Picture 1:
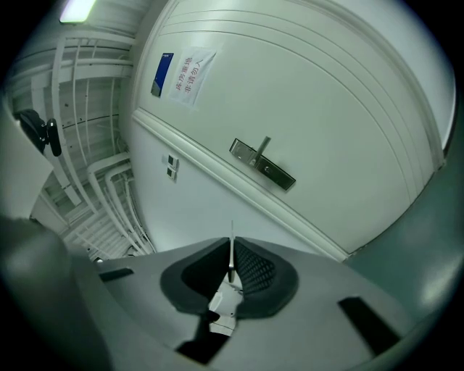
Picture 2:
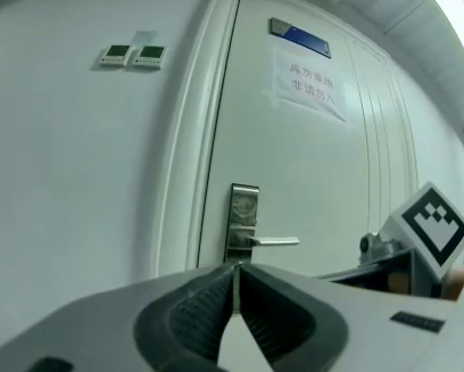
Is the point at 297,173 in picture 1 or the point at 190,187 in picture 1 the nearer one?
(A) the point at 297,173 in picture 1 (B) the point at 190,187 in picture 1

A

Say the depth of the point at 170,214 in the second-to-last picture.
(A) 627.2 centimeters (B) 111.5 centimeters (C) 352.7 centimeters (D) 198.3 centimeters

B

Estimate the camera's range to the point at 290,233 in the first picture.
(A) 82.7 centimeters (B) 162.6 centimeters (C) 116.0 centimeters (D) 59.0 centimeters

D

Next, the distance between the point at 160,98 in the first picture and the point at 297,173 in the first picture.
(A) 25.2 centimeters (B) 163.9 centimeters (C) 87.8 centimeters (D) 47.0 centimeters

C

